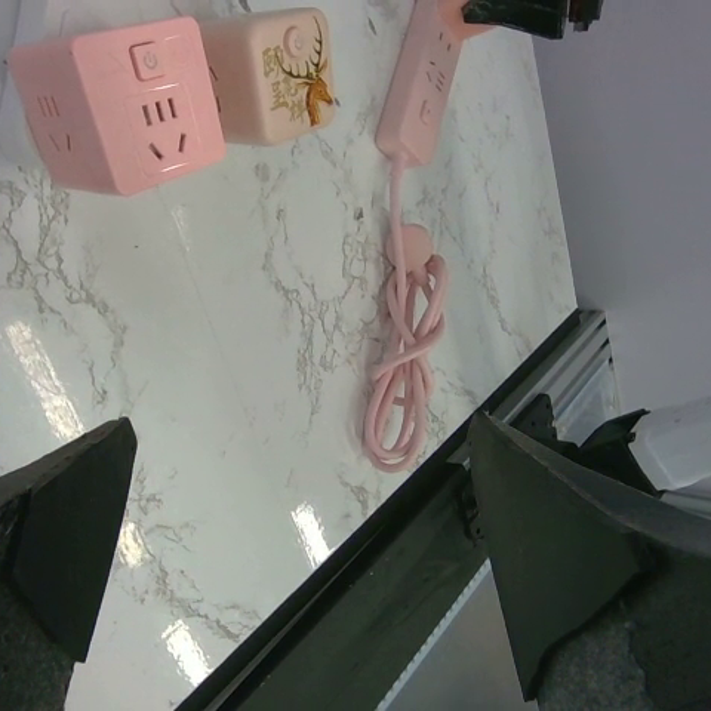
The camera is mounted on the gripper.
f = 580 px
**Question:** Suppose the robot spins its wrist half a turn around the camera's viewing axis. Would the deer-printed block seen at (270, 58) then appear left or right of the pink socket block seen at (122, 114)?
**Answer:** Left

**Question:** If the deer-printed block seen at (270, 58) and the pink socket block seen at (122, 114) exchange spots in this image, where does the deer-printed block seen at (270, 58) sit relative to the pink socket block seen at (122, 114), left or right?
**Answer:** Left

